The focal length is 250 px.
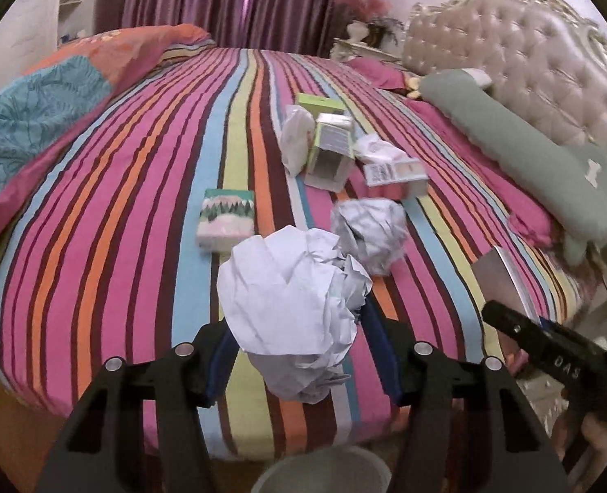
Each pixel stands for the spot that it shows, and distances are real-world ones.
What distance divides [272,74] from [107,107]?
0.520m

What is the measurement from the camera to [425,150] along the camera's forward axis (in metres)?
0.506

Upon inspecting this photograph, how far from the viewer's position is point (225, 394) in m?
0.154

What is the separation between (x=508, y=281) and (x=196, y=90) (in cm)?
65.6

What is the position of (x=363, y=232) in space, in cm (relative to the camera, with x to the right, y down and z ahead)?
(5.2, -1.2, 21.4)

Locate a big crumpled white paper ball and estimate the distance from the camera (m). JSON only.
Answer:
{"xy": [291, 303], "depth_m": 0.078}

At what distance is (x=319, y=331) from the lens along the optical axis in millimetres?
75

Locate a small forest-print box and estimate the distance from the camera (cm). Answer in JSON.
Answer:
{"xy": [226, 217], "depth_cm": 21.7}

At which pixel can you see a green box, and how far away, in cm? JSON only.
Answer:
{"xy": [330, 152], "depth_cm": 27.5}

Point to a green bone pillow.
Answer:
[549, 160]

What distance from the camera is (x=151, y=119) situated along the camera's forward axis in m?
0.362

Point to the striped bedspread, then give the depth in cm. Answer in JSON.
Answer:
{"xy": [140, 221], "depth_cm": 22.2}

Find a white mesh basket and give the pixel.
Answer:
(320, 483)

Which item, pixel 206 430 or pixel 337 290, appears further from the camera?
pixel 206 430

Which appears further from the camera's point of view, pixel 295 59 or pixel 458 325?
pixel 295 59

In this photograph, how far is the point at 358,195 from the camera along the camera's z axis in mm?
320

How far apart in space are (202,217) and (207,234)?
0.070 ft

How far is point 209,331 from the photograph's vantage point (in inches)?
3.34

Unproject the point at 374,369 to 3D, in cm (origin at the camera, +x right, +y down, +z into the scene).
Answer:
(5.8, 10.2, 18.4)

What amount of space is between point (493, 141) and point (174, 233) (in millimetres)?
701

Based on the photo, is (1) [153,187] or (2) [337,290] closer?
(2) [337,290]

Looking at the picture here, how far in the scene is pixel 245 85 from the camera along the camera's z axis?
541 millimetres

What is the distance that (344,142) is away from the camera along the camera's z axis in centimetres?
29.5
